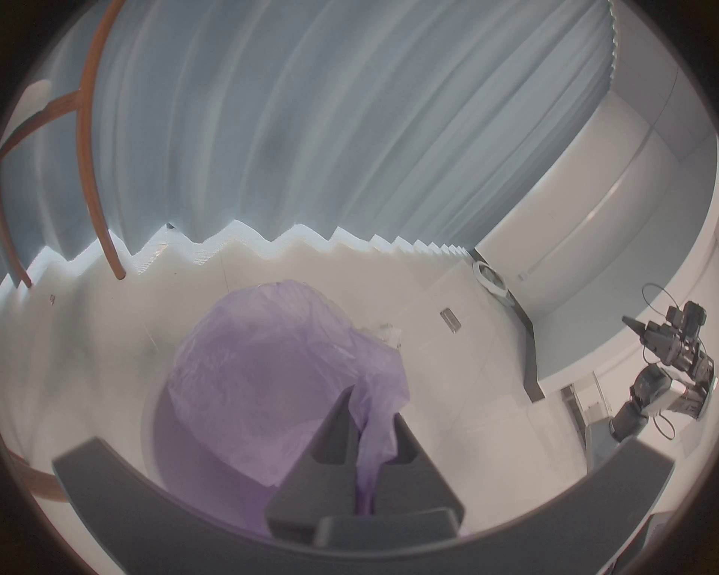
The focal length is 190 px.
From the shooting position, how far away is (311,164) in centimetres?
44.4

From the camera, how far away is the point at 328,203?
0.597m

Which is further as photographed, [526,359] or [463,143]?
[526,359]

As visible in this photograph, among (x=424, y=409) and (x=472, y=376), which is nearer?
(x=424, y=409)

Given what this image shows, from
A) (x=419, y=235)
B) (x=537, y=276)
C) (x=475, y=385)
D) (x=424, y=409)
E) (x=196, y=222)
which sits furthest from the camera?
(x=537, y=276)

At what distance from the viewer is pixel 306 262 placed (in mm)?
641

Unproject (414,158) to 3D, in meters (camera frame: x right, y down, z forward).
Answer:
(0.189, -0.448, 0.581)

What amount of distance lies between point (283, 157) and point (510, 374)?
1.407 meters

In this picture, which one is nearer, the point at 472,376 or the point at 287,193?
the point at 287,193

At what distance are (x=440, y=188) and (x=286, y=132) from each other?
667 mm

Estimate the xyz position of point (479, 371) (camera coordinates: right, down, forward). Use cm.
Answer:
(53.1, 36.9, 74.0)

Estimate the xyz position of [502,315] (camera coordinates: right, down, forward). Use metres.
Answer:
(1.153, 0.220, 1.346)

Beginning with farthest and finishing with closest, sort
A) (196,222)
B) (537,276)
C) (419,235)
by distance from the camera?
(537,276)
(419,235)
(196,222)

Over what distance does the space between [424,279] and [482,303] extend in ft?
2.062

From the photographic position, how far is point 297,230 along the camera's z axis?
0.631 metres

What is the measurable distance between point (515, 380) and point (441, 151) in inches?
48.09

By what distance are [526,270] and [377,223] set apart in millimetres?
1751

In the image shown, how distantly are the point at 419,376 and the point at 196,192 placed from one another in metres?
0.780

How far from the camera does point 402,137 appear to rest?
19.31 inches

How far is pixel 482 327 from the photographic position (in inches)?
40.05

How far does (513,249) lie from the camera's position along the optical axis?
1.603 meters

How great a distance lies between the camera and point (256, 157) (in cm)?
35.7

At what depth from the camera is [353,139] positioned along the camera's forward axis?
453mm
